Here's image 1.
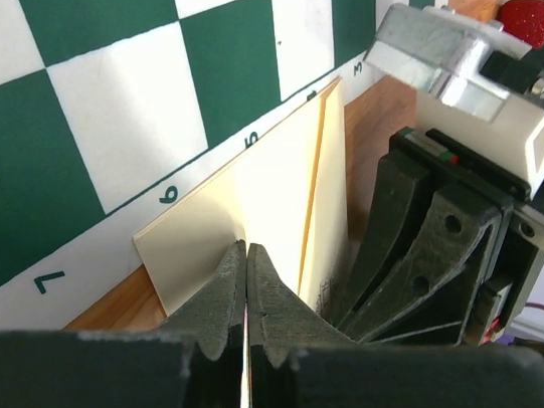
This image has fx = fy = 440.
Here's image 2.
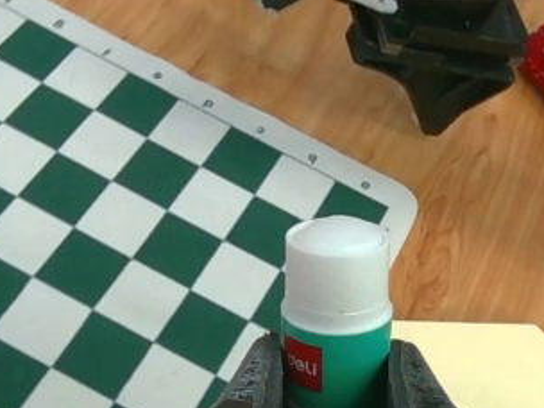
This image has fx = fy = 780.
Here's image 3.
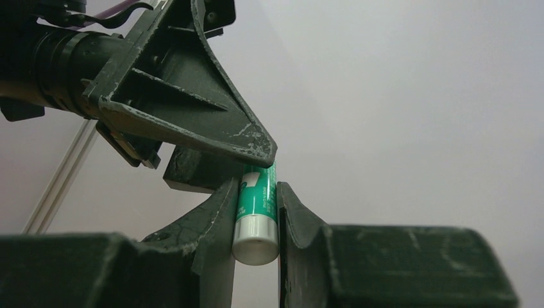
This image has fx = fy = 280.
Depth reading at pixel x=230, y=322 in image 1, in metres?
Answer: 0.083m
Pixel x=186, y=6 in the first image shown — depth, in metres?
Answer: 0.107m
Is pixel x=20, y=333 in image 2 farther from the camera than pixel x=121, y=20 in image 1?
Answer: yes
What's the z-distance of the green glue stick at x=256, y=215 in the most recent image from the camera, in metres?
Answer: 0.116m
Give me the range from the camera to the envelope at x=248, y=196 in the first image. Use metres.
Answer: 0.149m
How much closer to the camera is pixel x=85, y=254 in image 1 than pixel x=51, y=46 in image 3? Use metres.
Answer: 0.065m
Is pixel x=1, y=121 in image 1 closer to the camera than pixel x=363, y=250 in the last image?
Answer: no
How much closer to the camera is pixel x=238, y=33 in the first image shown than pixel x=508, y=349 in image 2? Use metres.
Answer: 0.282m
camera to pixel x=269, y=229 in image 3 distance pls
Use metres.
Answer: 0.112m
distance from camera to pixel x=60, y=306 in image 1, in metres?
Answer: 0.100m
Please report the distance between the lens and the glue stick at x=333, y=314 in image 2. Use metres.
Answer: 0.125m
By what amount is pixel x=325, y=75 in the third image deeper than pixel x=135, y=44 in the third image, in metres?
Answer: 0.351m
